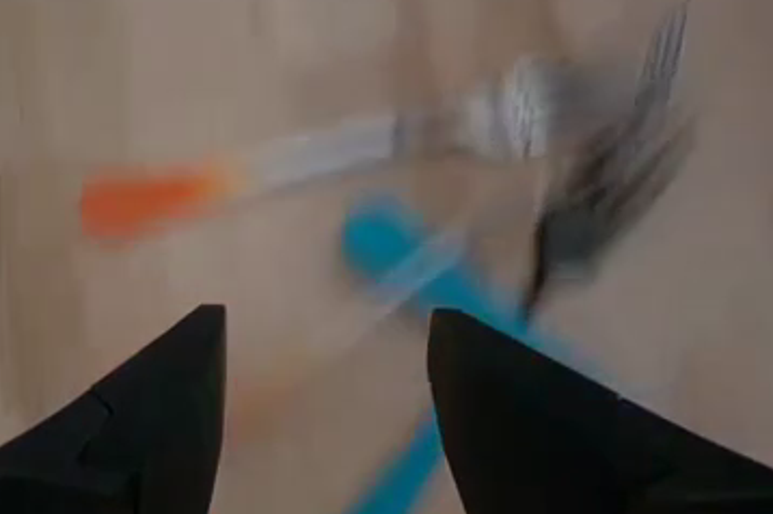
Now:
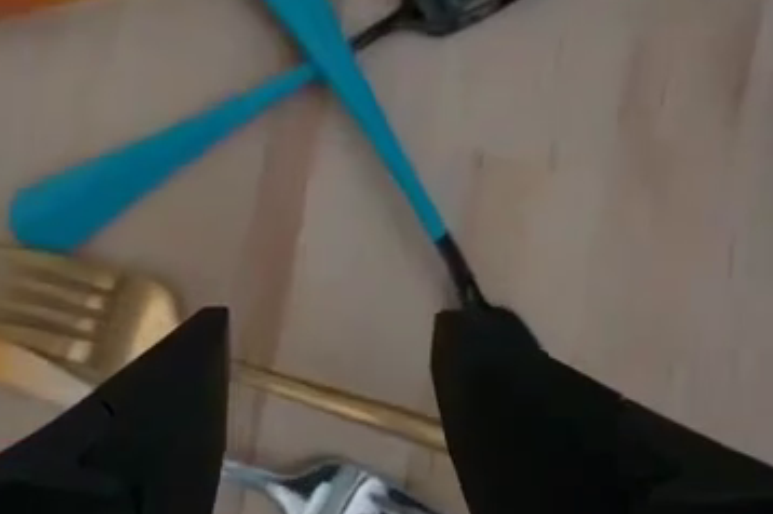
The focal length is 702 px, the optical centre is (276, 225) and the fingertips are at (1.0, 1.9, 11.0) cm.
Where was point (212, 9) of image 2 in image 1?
[387, 343]
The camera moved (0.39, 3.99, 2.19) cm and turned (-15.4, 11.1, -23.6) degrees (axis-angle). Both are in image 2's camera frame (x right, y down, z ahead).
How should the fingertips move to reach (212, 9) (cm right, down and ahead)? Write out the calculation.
Match in image 1: (387, 343)
Lens distortion: small
Without the rotation = (387, 343) rotated by (15.4, -11.1, 23.6) degrees = (235, 164)
Shift in y = 164 - 9 = 155 px
Pixels from centre = 164 - 225 = -61 px
Depth = (focal length * move down - pixels from centre * move ahead) / shift = (702 * 3.99 - (-61) * 2.19) / 155 = (2800.98 - (-133.59)) / 155 = 2934.57 / 155 = 18.9 cm
Right of the camera = (x - centre x) * depth / focal length = (212 - 276) * 18.9 / 702 = -1.7 cm
Down from the camera = (y - centre y) * depth / focal length = (9 - 225) * 18.9 / 702 = -5.8 cm
Offset = (right, down, depth) - fingertips = (-1.7, -5.8, 18.9) - (1.0, 1.9, 11.0) = (-2.7, -7.7, 7.9) cm
Between the fingers? no
